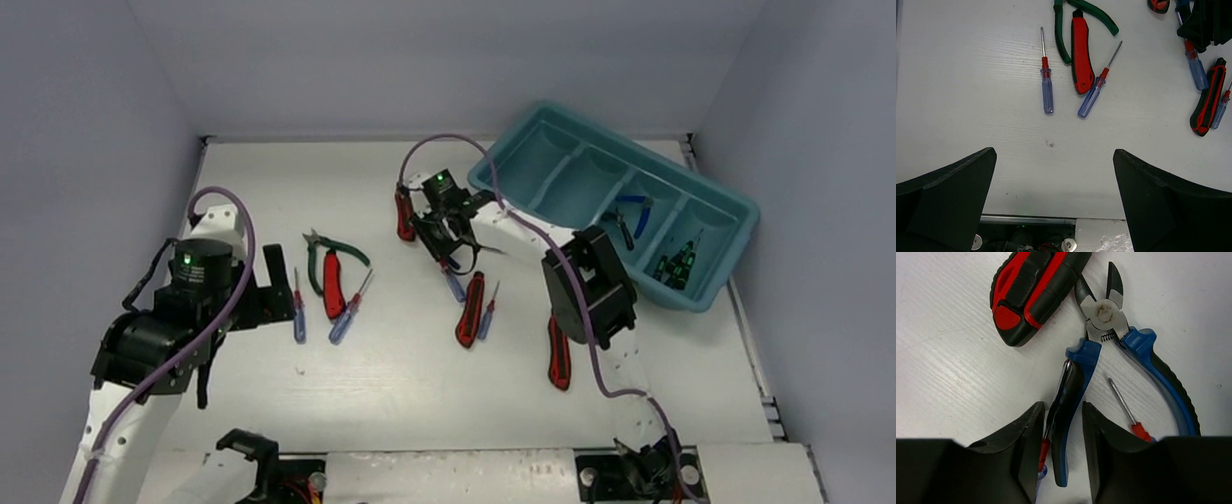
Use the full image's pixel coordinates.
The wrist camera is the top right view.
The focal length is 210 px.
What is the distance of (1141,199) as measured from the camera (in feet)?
0.325

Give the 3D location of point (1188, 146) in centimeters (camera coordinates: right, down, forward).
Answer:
(25.5, 3.4, 40.8)

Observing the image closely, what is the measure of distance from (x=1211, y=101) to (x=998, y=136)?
1.355 ft

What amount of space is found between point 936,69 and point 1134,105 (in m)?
0.373

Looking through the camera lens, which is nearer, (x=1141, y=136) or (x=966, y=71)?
(x=966, y=71)

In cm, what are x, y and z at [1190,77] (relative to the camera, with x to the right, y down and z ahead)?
(25.7, -10.4, 40.6)

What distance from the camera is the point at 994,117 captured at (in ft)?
1.224

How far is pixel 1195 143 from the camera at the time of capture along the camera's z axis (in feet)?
1.344

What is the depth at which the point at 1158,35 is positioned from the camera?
0.398 metres

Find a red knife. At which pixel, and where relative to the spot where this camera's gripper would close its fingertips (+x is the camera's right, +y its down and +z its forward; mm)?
[1080,52], offset (38, -154, 219)

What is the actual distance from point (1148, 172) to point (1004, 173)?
0.323 metres

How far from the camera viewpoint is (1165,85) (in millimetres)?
402

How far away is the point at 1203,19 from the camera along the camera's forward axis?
12.42 inches

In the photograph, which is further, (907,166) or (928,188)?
(907,166)

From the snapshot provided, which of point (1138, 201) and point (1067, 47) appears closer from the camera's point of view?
point (1138, 201)

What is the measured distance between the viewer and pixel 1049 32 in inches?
14.91

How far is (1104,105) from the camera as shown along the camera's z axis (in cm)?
39.1

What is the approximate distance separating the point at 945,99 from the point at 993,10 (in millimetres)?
183
